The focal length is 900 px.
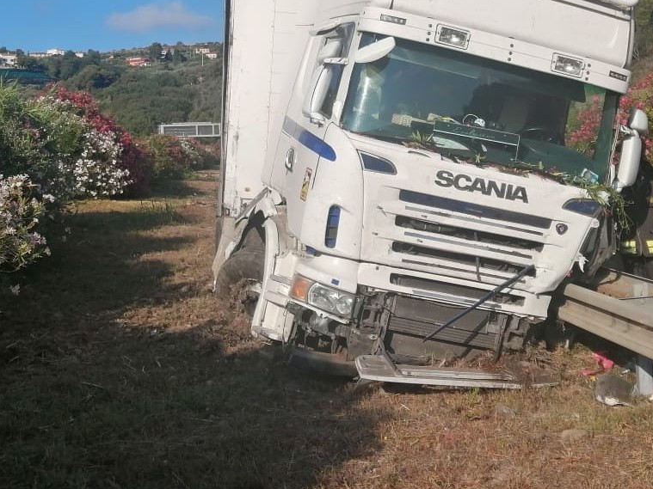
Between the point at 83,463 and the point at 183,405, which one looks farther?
the point at 183,405

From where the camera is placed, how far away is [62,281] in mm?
9822

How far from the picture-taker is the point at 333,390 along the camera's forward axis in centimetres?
634

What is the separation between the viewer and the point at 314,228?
20.3 feet

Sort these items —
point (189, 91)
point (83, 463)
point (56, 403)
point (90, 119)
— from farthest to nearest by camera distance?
1. point (189, 91)
2. point (90, 119)
3. point (56, 403)
4. point (83, 463)

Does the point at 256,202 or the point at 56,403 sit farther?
the point at 256,202

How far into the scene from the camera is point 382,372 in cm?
593

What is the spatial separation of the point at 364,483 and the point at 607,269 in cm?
407

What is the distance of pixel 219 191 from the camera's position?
10031 mm

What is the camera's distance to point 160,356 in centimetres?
687

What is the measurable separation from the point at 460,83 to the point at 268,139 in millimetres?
3128

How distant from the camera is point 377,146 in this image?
609 centimetres

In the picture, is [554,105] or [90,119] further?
[90,119]

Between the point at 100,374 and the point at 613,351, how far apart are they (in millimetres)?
4117

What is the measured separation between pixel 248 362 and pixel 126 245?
6.54m

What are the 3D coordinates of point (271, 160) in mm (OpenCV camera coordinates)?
(-527, -810, 8623)

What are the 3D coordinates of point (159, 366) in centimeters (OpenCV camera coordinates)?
(-121, 88, 655)

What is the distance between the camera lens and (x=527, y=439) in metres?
5.45

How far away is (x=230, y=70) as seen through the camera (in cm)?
946

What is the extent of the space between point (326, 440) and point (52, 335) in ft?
10.2

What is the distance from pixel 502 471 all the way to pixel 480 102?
2851 millimetres

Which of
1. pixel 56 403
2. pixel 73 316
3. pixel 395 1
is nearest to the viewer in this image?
pixel 56 403

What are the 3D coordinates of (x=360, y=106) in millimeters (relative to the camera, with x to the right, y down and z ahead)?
(242, -988, 6433)
